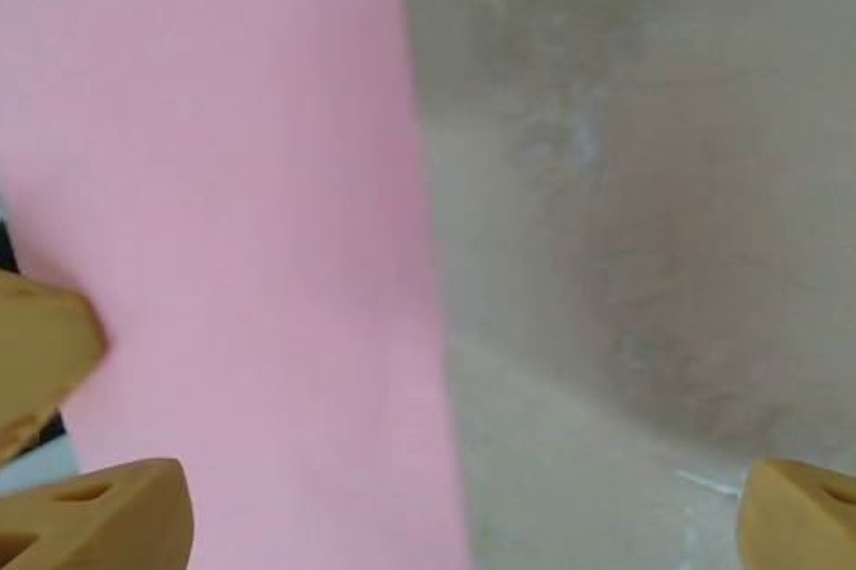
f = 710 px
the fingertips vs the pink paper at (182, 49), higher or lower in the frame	lower
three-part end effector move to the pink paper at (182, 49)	left 5.2 cm, up 4.5 cm, forward 6.0 cm
